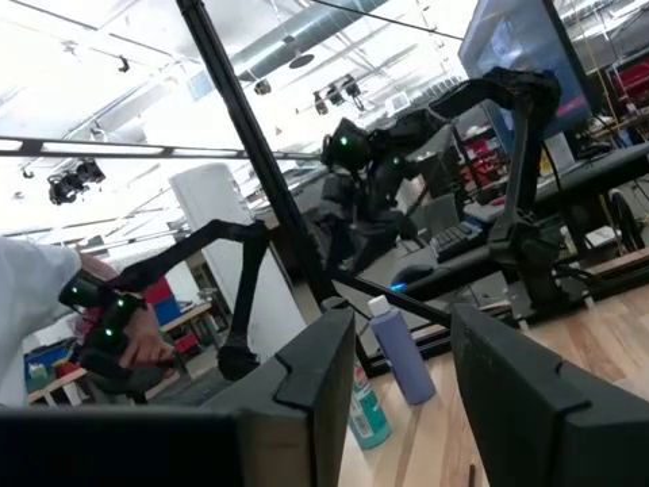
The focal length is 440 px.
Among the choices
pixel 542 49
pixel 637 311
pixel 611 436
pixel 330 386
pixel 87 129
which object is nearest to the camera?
pixel 611 436

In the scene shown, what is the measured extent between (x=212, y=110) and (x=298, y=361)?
4185 mm

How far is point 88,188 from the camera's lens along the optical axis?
4623 mm

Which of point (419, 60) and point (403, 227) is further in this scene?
point (419, 60)

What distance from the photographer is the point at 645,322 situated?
0.532 m

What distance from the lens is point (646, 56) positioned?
4547 mm

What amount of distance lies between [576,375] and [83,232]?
5338 mm

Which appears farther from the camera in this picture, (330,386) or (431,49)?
(431,49)

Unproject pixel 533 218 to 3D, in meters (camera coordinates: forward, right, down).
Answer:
(0.705, 0.349, -0.042)

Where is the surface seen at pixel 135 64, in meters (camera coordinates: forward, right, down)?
(3.630, -1.496, -1.429)

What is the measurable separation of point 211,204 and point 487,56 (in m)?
3.163

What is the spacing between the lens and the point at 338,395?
0.268 feet

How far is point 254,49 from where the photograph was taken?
367.0 centimetres

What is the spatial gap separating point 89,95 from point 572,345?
4124mm

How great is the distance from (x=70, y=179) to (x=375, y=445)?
474.9 cm

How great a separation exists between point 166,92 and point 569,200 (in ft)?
12.184

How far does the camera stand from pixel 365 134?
66.4 cm

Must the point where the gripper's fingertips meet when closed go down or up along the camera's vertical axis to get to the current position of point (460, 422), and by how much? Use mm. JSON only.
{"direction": "down", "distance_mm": 202}

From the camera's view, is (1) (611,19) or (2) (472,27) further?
(1) (611,19)

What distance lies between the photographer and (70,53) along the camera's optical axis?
3233mm

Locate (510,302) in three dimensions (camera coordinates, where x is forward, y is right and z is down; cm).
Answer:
(78.2, 34.4, 10.9)

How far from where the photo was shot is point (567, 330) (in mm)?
615

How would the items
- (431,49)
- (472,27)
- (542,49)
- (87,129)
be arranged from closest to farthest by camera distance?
(542,49) < (472,27) < (87,129) < (431,49)

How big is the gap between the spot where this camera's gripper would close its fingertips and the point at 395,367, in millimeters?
560

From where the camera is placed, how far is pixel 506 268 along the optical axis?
2.953 feet

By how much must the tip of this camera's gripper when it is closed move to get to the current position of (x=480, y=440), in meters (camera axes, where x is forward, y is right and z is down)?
(-0.024, 0.011, 0.020)

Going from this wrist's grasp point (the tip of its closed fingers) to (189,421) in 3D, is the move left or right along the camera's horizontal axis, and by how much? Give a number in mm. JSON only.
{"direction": "left", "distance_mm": 31}
